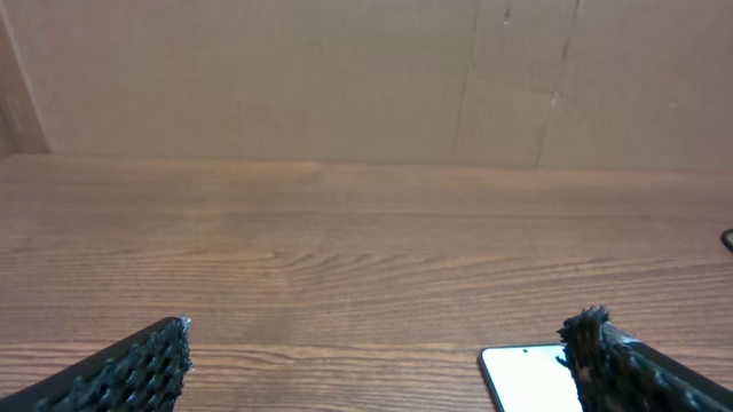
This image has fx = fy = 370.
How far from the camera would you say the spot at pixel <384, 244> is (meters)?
Depth: 0.423 m.
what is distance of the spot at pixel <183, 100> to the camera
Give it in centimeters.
57.6 cm or so.
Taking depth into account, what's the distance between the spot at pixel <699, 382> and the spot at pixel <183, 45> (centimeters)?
Around 63.6 cm, point to point.
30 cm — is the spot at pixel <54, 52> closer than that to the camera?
no
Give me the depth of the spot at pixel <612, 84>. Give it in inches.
It's 22.7 in away.
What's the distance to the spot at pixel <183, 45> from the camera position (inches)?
It's 21.3 in away.
